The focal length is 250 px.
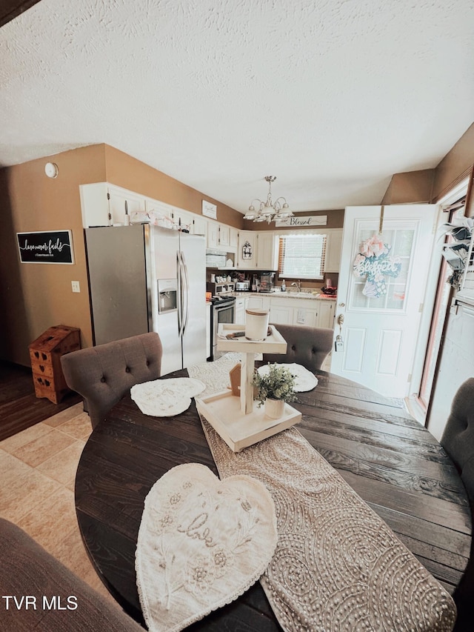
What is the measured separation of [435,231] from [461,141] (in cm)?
74

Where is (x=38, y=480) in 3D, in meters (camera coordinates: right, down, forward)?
(-1.34, 1.11, 1.71)

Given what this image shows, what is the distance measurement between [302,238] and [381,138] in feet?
9.54

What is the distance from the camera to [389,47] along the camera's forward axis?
1.22m

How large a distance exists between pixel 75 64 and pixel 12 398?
3.01m

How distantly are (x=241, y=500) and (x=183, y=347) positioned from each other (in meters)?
2.08

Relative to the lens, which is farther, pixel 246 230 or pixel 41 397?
pixel 246 230

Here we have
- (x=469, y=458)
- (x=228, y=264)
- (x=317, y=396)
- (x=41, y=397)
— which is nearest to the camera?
(x=469, y=458)

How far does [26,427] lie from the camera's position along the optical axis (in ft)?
7.45

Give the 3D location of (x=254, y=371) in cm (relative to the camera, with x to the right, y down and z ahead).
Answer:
(8, 24, 112)

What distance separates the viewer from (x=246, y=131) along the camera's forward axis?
2.04 metres

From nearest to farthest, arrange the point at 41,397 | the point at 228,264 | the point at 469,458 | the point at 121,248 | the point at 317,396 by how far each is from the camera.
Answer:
1. the point at 469,458
2. the point at 317,396
3. the point at 121,248
4. the point at 41,397
5. the point at 228,264

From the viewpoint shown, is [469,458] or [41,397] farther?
[41,397]

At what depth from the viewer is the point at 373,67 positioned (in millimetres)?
1341

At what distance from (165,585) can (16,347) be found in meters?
4.01

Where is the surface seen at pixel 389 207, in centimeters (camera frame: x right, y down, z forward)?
(149, -107, 250)

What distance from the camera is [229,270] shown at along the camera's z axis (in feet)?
17.1

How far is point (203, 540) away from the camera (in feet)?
1.96

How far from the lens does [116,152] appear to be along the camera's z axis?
7.76 ft

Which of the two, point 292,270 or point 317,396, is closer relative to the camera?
point 317,396

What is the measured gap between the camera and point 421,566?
0.56m

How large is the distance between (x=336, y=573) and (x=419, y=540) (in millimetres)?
242

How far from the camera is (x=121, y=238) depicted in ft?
7.18
